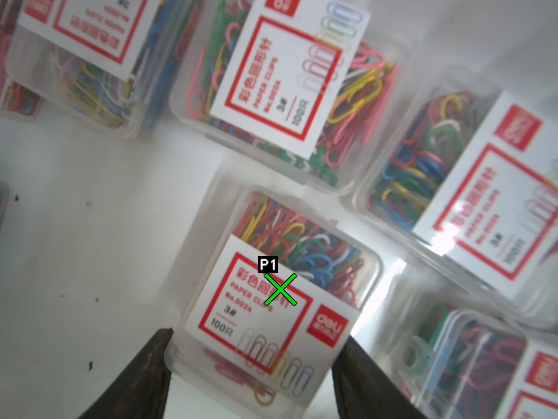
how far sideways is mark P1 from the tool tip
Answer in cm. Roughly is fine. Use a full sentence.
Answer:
For the fingers to line up with mark P1, the hand should shift 1 centimetre to the right.
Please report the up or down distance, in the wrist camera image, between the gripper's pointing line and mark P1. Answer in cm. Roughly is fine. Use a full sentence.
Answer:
For the arm to point straight at mark P1, its up/down shift in the gripper's own frame is 3 centimetres up.
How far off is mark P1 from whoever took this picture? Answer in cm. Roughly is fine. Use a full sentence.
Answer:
Mark P1 appears at a camera distance of 8 centimetres.
